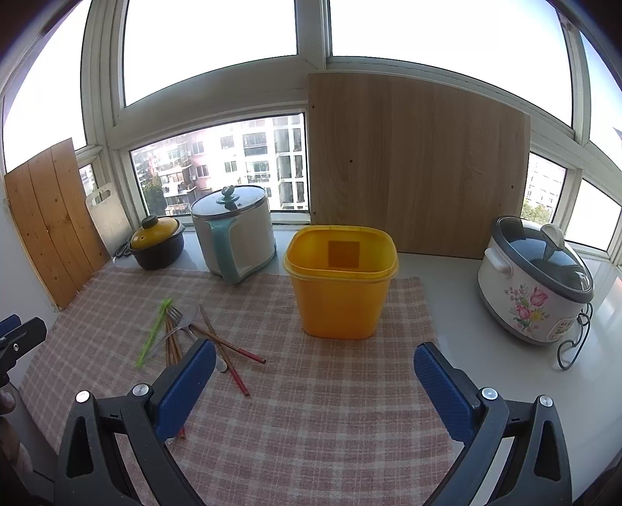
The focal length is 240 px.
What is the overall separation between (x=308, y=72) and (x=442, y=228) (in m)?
0.474

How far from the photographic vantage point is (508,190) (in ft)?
1.356

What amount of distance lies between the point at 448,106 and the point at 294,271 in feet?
1.562

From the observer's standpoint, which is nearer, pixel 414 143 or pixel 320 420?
pixel 320 420

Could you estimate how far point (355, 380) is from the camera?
30.6 cm

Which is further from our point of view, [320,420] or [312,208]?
[312,208]

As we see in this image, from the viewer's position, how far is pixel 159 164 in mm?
619

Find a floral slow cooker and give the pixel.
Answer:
[535,278]

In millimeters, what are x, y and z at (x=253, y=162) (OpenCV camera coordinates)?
(-166, -304, 607)

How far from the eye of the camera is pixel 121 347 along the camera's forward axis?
0.336 meters

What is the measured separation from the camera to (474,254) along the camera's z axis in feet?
1.680

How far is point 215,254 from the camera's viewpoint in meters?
0.398

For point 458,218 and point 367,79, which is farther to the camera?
point 458,218

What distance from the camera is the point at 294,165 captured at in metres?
0.602

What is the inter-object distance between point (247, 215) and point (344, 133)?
0.262 m

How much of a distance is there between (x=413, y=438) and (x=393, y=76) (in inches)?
24.68

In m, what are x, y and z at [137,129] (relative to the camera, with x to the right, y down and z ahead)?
(-0.531, -0.429, 0.480)

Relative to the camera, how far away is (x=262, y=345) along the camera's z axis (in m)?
0.359
